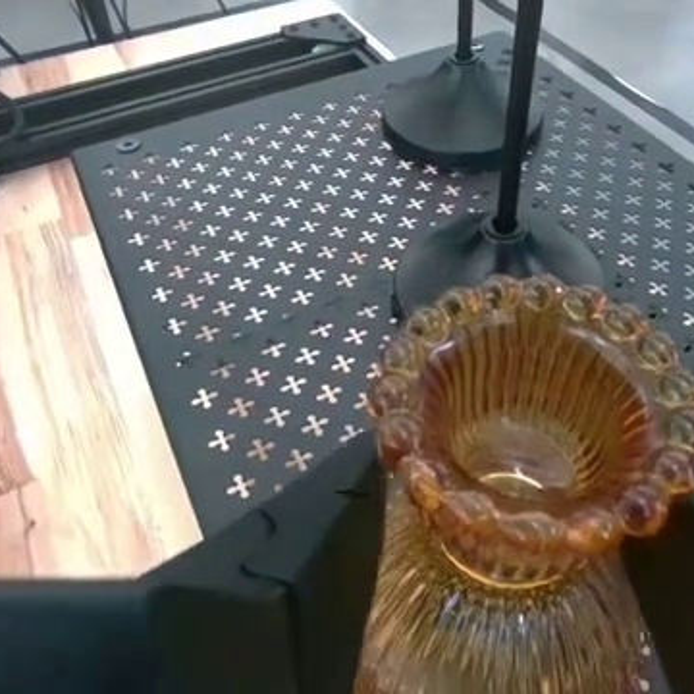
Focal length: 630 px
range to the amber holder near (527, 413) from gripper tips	1.9 cm.
